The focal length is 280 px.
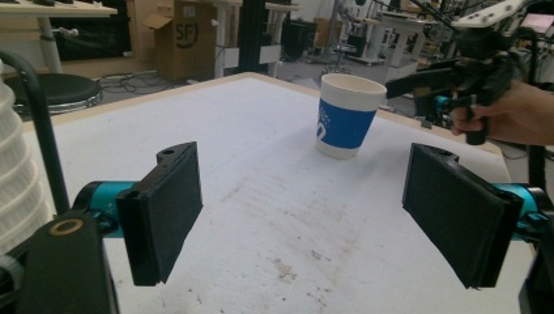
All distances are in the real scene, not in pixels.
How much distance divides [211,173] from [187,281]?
12.9 cm

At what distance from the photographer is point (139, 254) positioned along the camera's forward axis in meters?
0.067

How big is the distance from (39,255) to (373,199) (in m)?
0.286

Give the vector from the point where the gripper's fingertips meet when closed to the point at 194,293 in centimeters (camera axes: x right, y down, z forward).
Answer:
(-6.3, 8.1, 6.6)

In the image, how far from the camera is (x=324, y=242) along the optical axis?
0.763 feet

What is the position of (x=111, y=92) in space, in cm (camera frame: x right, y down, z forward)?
(-121.8, -46.6, 208.3)

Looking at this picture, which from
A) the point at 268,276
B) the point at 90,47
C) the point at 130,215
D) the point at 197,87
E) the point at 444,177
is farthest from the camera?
the point at 90,47

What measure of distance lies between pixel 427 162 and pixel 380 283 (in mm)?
147

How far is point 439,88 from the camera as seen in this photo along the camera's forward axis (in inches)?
14.40

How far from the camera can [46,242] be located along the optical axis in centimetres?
5.3

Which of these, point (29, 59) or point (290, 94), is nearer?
point (290, 94)

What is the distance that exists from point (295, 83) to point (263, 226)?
6.116ft

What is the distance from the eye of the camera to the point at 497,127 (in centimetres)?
36.3

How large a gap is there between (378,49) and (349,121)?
4964 millimetres

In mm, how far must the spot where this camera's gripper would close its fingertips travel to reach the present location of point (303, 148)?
264

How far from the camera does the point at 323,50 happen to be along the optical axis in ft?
15.292

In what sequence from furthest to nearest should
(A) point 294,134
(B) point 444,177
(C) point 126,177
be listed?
(A) point 294,134, (C) point 126,177, (B) point 444,177

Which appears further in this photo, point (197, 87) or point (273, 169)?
point (197, 87)

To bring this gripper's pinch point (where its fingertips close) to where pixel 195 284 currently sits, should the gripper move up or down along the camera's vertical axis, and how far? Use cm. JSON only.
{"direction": "down", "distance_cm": 7.8}

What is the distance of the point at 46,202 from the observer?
6.24 inches

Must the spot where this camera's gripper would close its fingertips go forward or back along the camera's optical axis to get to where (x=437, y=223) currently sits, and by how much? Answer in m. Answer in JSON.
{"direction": "back", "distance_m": 0.026}

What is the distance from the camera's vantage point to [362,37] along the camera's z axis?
14.933 feet

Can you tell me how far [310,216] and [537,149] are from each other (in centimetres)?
31.9

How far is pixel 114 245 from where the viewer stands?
20.2 centimetres

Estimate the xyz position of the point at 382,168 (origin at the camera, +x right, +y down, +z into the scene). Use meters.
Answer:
(0.135, 0.016, 0.360)

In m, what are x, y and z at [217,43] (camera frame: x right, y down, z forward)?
(-0.443, -0.840, 2.131)

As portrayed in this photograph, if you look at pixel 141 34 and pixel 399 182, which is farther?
pixel 141 34
